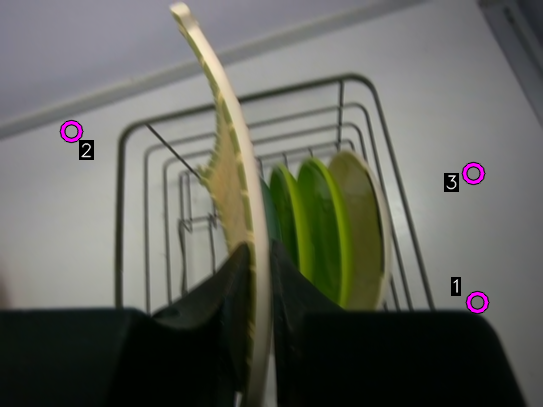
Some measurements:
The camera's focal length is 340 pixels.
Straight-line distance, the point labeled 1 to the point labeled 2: 56 centimeters.
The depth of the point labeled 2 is 48 centimeters.
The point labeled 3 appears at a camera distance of 36 centimeters.
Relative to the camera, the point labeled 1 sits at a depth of 33 centimeters.
